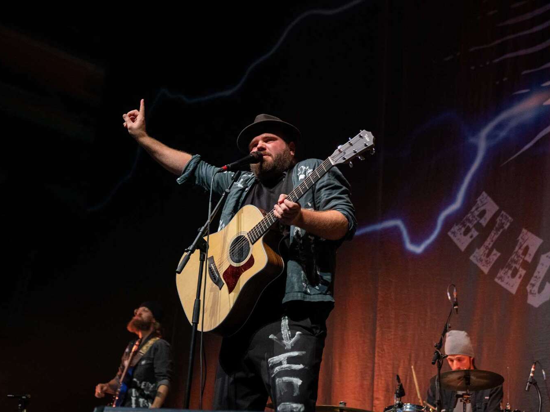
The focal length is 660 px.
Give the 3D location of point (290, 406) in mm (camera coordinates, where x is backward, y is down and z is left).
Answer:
(-2277, 698, -53)

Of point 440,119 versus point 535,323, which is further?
point 440,119

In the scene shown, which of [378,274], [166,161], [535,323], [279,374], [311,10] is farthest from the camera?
[311,10]

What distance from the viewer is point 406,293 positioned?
4985 millimetres

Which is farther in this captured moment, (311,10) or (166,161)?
(311,10)

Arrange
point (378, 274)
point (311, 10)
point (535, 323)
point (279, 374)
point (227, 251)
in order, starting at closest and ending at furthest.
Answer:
point (279, 374) → point (227, 251) → point (535, 323) → point (378, 274) → point (311, 10)

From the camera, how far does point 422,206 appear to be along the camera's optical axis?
5.11 meters

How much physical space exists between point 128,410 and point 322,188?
120 centimetres

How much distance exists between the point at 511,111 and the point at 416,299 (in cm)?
157

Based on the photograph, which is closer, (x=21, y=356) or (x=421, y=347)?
(x=421, y=347)

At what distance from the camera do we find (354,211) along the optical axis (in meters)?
2.58

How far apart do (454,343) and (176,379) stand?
9.79 feet

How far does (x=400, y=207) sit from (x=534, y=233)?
1.08 meters

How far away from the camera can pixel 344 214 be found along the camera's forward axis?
2481 millimetres

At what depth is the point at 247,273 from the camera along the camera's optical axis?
2569 mm

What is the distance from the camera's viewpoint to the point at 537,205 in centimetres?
456

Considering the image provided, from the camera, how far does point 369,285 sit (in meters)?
5.24

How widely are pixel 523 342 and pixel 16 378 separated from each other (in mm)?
5054

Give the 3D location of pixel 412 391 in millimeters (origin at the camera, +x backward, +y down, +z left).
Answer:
(-4711, 1340, -992)

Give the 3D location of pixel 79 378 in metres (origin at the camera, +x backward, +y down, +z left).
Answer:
(-6.71, 1.77, 2.00)

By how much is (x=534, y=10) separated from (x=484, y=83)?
0.65 m

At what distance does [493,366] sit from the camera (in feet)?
14.6

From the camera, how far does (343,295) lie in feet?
17.6
